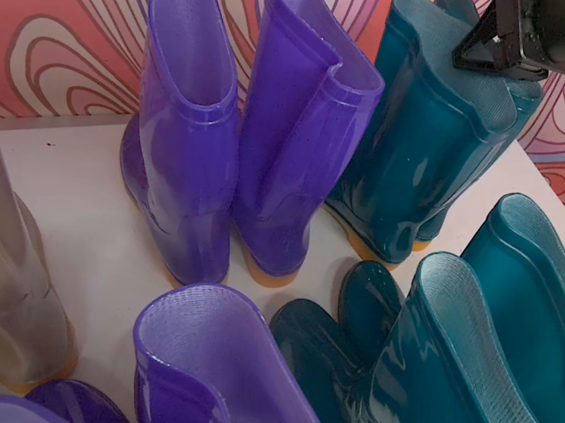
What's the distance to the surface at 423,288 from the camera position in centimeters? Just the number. 23.0
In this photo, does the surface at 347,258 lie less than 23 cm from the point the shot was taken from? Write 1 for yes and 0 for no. 0
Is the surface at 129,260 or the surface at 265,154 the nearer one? surface at 265,154
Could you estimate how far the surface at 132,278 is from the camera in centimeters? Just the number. 52.2
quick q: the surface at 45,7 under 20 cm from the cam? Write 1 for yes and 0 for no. 0
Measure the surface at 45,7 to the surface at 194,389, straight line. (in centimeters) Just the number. 50.1
